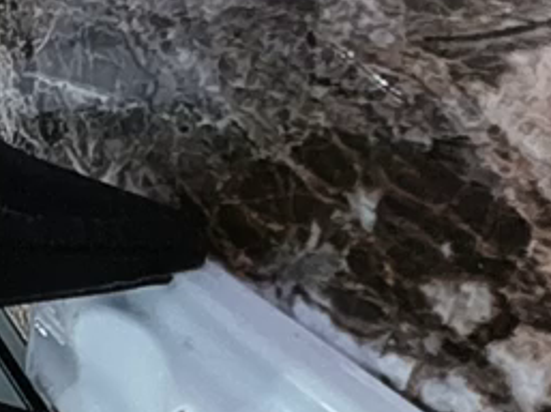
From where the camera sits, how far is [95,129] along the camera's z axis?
0.495 ft

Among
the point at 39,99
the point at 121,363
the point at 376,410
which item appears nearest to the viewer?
the point at 376,410

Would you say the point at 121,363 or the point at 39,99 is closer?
the point at 121,363

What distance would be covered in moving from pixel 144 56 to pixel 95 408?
67mm

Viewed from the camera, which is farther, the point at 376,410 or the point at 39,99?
the point at 39,99

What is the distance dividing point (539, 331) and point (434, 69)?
3.7cm

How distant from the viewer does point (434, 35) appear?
0.309ft

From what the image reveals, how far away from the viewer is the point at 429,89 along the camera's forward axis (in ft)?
0.32

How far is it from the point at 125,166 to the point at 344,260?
0.182ft

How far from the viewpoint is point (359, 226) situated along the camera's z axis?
0.11 metres

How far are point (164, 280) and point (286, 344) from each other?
0.079ft

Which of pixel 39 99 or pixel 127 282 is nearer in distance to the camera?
pixel 127 282

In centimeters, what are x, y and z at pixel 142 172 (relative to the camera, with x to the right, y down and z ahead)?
(-2.6, -0.7, 14.2)

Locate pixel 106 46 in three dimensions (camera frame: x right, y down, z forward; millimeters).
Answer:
(-34, -33, 144)

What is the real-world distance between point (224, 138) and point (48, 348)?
5.5 cm

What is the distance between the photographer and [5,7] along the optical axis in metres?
0.17

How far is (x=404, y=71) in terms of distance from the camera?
98mm

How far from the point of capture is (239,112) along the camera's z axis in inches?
4.76

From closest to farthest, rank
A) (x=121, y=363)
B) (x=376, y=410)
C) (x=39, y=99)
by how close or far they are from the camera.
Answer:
(x=376, y=410)
(x=121, y=363)
(x=39, y=99)

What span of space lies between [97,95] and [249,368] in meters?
0.07

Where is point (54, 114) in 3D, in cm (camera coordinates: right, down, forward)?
(-5.0, -2.1, 16.2)

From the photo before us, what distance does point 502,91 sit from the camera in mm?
89

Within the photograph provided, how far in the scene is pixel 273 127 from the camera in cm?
11.6
